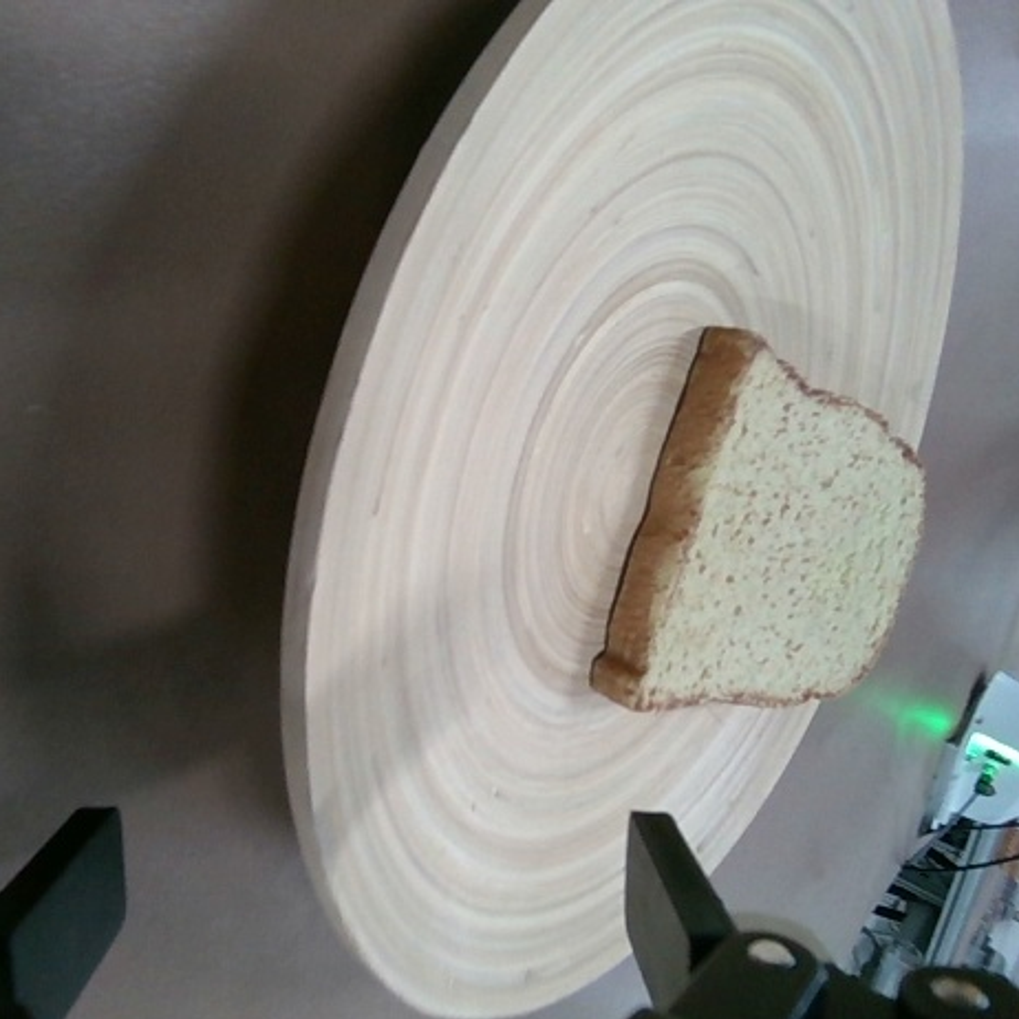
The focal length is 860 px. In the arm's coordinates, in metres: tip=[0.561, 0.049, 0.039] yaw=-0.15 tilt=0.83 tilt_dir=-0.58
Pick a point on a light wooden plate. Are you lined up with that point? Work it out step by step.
Light wooden plate: pixel (649, 170)
Where the gripper would land if it went straight down: (345, 839)
Offset right in the image ≈ 0.112 m
Offset up in the image ≈ 0.121 m
Image right, in the arm's axes = (cos(yaw), sin(yaw)) = (cos(-0.15), sin(-0.15)) = (0.989, -0.149)
Image up, in the arm's axes = (-sin(yaw), cos(yaw)) = (0.149, 0.989)
Move = offset right * image right + offset up * image up = 0.112 * (0.989, -0.149) + 0.121 * (0.149, 0.989) = (0.129, 0.103) m
Goal = tip + move = (0.561, 0.049) + (0.129, 0.103) = (0.690, 0.152) m
Distance to move = sqrt(0.129^2 + 0.103^2) = 0.165 m
Lined up (within 0.02 m)? 0.165 >= 0.02, so no
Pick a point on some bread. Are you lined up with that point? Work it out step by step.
Bread: pixel (777, 541)
Where the gripper would land if it went straight down: (345, 839)
Offset right in the image ≈ 0.184 m
Offset up in the image ≈ 0.008 m
Image right, in the arm's axes = (cos(yaw), sin(yaw)) = (cos(-0.15), sin(-0.15)) = (0.989, -0.149)
Image up, in the arm's axes = (-sin(yaw), cos(yaw)) = (0.149, 0.989)
Move = offset right * image right + offset up * image up = 0.184 * (0.989, -0.149) + 0.008 * (0.149, 0.989) = (0.183, -0.020) m
Goal = tip + move = (0.561, 0.049) + (0.183, -0.020) = (0.744, 0.029) m
Distance to move = sqrt(0.183^2 + (-0.020)^2) = 0.184 m
Lined up (within 0.02 m)? 0.184 >= 0.02, so no
